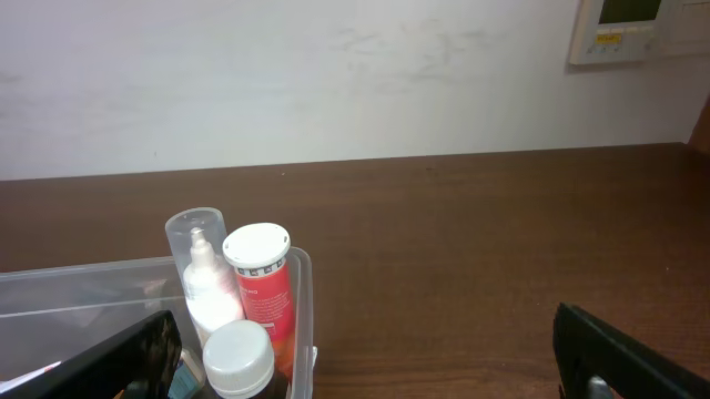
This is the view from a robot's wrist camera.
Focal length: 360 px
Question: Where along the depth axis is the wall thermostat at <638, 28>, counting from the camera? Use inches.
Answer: 20.9

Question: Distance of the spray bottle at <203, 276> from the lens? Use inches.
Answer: 7.7

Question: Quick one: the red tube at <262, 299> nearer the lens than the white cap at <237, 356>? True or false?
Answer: False.

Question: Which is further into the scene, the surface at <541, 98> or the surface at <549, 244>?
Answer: surface at <541, 98>

